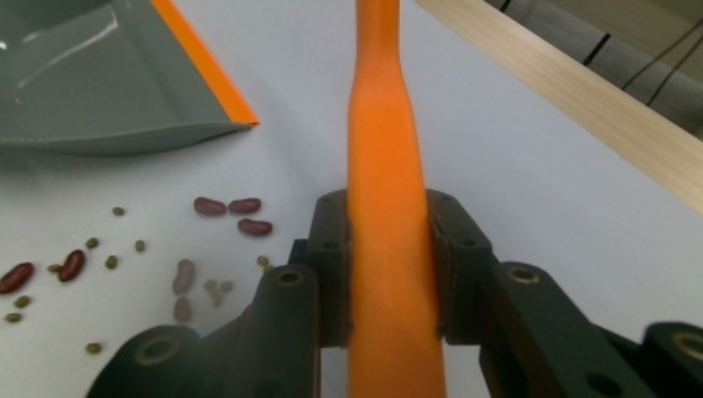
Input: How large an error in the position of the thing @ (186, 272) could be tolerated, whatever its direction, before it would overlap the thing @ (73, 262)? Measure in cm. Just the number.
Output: 4
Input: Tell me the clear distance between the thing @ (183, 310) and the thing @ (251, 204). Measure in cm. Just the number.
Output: 5
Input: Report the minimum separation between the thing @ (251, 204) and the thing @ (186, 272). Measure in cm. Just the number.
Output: 3
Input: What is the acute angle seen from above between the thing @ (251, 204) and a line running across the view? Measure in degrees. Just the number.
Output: 2
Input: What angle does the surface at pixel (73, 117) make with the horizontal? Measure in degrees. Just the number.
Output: 3
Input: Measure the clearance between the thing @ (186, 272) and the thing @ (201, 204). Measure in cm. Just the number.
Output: 3
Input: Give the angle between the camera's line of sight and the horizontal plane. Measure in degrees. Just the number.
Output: 56
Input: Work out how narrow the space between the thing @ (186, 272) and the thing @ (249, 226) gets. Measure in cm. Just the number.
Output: 3
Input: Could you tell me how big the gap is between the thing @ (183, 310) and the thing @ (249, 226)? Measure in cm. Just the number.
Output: 4
